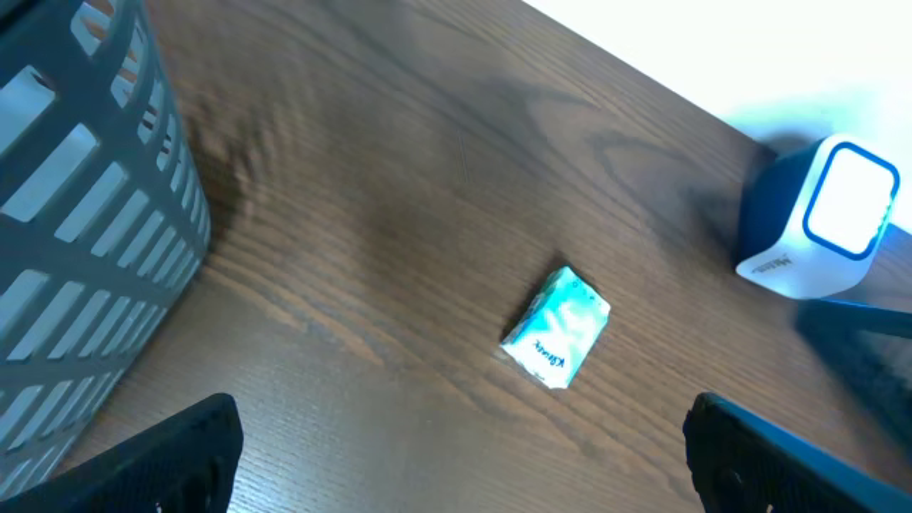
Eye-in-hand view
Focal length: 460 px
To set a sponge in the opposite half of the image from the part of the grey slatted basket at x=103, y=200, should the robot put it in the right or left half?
right
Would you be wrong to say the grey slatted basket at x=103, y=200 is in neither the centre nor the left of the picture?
yes
